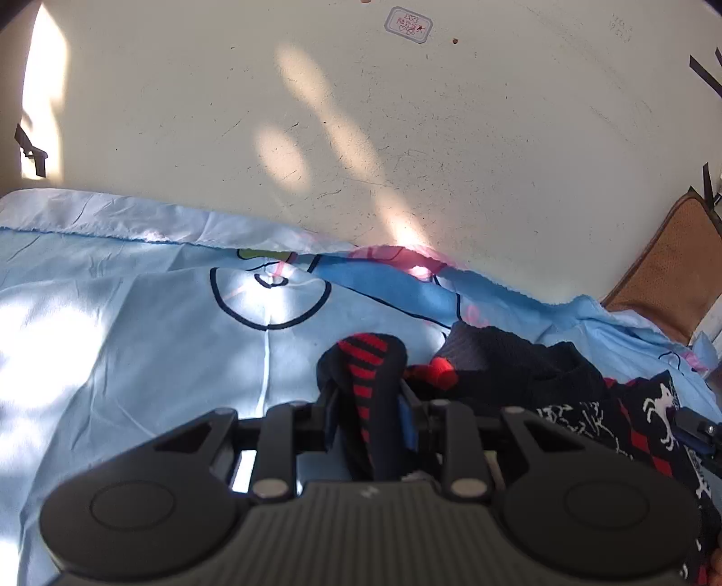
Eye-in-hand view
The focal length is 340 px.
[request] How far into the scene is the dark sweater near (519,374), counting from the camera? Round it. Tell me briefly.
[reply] Seen from the camera, the dark sweater near (519,374) lies at a depth of 20 cm.
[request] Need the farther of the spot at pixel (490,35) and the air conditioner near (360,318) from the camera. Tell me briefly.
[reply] This image doesn't seem to have an air conditioner in it.
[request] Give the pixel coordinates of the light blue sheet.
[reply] (113,361)
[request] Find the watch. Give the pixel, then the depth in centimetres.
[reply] I don't see any watch in this image.
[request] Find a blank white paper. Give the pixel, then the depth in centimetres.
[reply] I can't tell, because I don't see any blank white paper.
